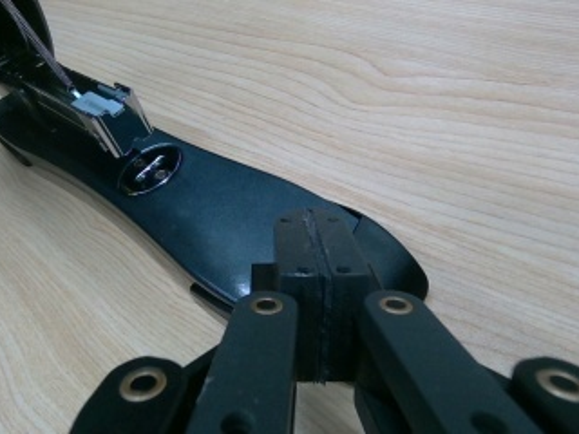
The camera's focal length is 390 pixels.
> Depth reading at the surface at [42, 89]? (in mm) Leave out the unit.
151
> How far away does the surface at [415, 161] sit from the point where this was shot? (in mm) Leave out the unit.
154
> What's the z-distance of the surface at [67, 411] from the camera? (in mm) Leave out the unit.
115
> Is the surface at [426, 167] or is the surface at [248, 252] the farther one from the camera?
surface at [426, 167]
